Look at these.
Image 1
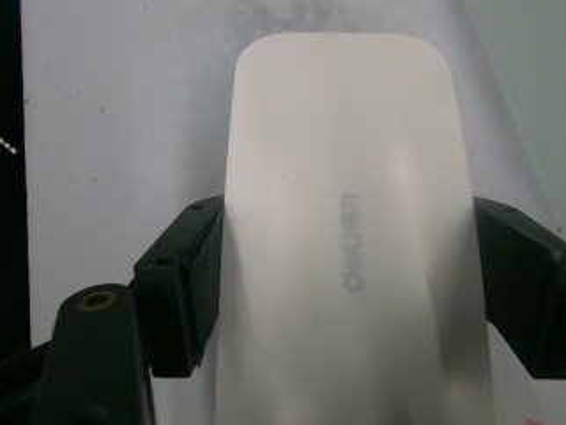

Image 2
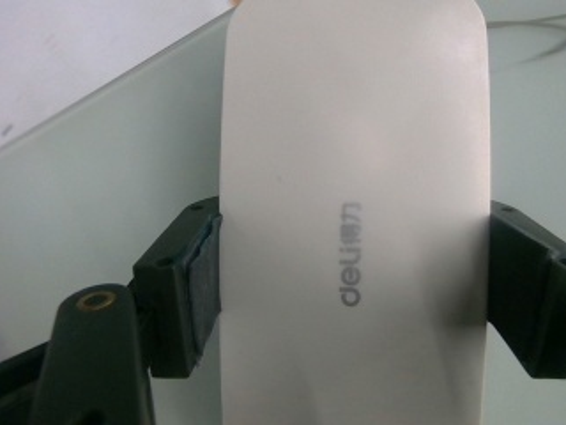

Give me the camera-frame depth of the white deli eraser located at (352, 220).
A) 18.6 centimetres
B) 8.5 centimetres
B
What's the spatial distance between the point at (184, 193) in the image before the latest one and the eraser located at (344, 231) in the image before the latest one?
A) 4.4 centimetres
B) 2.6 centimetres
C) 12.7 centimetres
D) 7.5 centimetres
D
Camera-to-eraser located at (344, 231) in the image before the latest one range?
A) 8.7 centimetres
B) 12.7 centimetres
A
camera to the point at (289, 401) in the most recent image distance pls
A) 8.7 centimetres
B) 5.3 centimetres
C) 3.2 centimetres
A
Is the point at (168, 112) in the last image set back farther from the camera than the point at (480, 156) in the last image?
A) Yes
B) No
A
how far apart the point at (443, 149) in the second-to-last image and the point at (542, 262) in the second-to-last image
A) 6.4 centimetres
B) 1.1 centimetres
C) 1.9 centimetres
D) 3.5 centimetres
D
